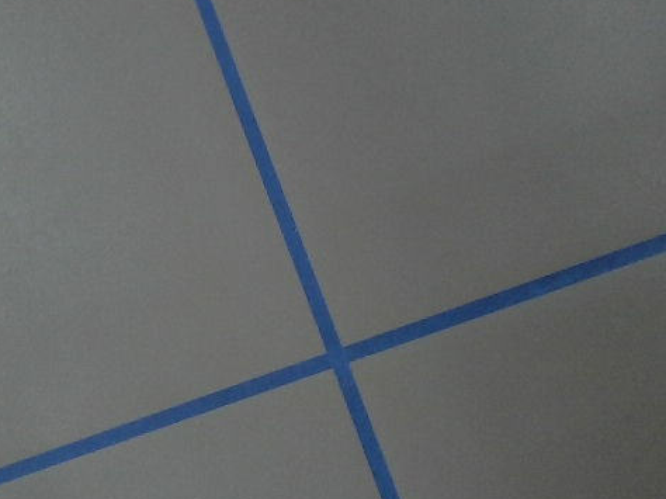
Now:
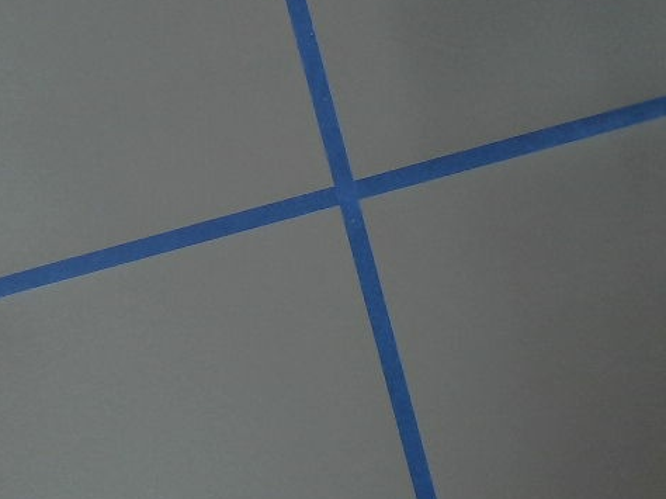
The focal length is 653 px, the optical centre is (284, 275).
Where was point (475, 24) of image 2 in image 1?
[433, 206]
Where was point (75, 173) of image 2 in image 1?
[110, 357]
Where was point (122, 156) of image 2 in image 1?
[147, 340]
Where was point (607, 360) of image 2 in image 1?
[589, 496]
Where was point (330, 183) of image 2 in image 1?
[322, 350]
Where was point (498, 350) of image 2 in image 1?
[485, 492]
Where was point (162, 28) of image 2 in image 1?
[174, 233]
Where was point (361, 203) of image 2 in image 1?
[351, 365]
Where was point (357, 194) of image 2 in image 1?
[346, 358]
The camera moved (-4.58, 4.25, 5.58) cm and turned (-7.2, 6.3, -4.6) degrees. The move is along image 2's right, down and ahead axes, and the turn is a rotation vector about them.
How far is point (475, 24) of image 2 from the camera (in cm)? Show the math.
In image 1: (433, 206)
Lens distortion: small
With the camera's turn undone = (433, 206) rotated by (7.2, -6.3, 4.6) degrees = (370, 133)
Parallax in y = 133 − 24 = 109 px
Pixels from centre = 133 − 275 = -142 px
Depth = (focal length × move down − pixels from centre × move ahead) / parallax = (653 × 4.25 − (-142) × 5.58) / 109 = (2775.25 − (-792.36)) / 109 = 3567.61 / 109 = 32.7 cm
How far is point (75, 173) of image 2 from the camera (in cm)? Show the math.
In image 1: (110, 357)
Lens distortion: small
With the camera's turn undone = (110, 357) rotated by (7.2, -6.3, 4.6) degrees = (29, 258)
Parallax in y = 258 − 173 = 85 px
Pixels from centre = 258 − 275 = -17 px
Depth = (focal length × move down − pixels from centre × move ahead) / parallax = (653 × 4.25 − (-17) × 5.58) / 85 = (2775.25 − (-94.86)) / 85 = 2870.11 / 85 = 33.8 cm
